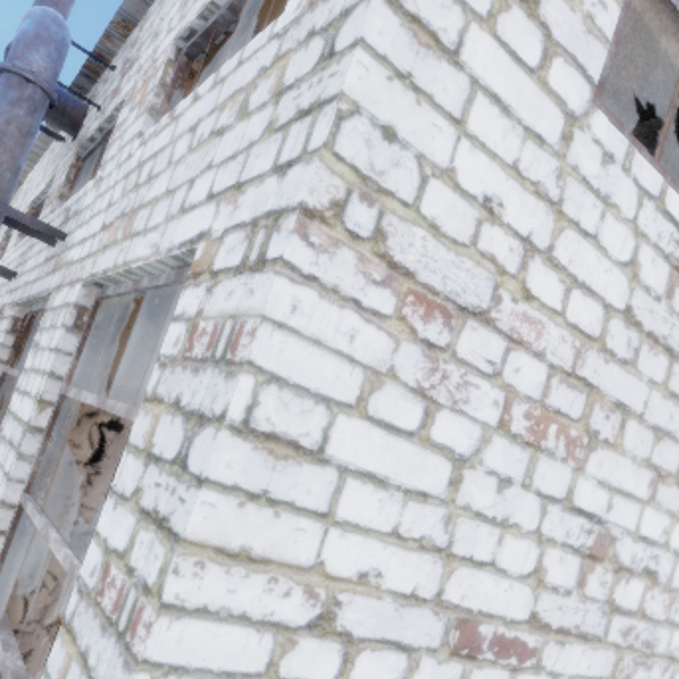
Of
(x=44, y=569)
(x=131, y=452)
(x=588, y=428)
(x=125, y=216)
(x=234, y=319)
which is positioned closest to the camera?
(x=234, y=319)

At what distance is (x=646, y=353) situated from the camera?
4265mm

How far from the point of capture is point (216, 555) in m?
2.54

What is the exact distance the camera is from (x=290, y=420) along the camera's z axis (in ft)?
8.99

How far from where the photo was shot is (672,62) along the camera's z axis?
7421 mm

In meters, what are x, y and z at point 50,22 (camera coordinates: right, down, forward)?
(-3.53, -3.77, 8.15)

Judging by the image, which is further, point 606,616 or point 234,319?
point 606,616

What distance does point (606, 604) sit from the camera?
412cm

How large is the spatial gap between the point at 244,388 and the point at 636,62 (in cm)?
689

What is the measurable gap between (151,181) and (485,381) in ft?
10.7

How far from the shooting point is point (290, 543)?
274 centimetres

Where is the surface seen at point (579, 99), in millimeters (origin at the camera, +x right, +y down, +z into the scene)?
(1318, -1291, 3795)

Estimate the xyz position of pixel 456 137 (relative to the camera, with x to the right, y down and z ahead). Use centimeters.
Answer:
(56, -95, 328)

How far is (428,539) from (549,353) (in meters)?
1.30

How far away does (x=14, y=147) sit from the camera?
774cm

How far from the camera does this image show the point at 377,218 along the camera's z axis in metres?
3.00

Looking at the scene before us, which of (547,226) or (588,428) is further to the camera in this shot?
(588,428)

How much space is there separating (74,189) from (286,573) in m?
9.12

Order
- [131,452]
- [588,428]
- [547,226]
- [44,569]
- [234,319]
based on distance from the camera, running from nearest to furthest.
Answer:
[234,319] → [131,452] → [547,226] → [588,428] → [44,569]

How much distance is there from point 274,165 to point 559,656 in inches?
133

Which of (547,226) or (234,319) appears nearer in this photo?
(234,319)

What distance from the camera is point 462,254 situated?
331 cm

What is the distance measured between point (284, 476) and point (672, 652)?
379 centimetres
